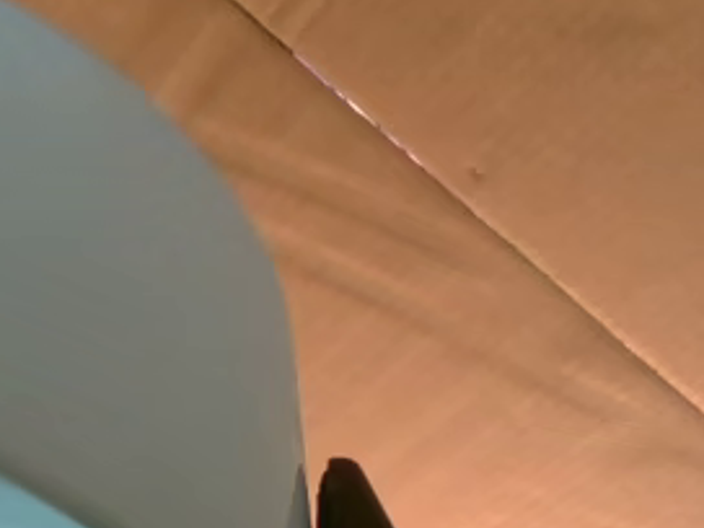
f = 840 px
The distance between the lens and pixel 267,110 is 32.8 centimetres.
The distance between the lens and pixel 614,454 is 37.3 centimetres.
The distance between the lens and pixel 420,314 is 35.8 centimetres.
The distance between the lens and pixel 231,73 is 32.3 centimetres.
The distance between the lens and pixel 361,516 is 8.2 centimetres.
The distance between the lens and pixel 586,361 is 35.4 centimetres.
